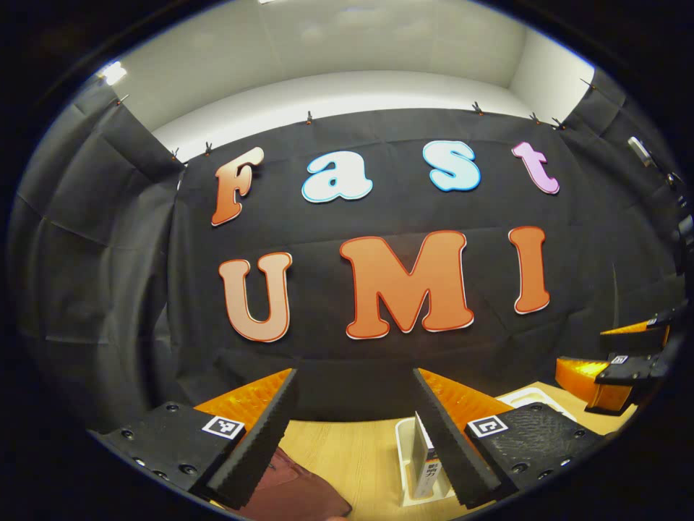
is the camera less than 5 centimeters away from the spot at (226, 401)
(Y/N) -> N
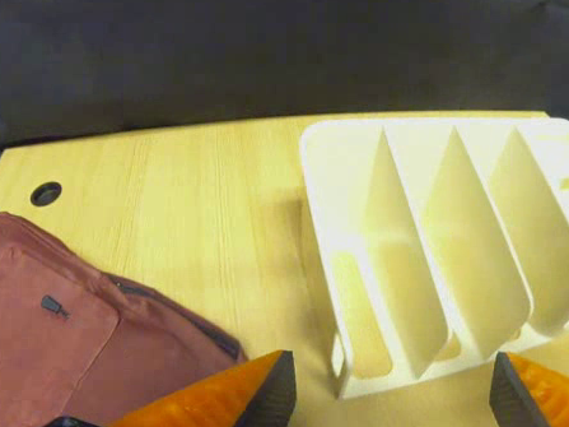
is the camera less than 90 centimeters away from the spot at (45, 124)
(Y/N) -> Y
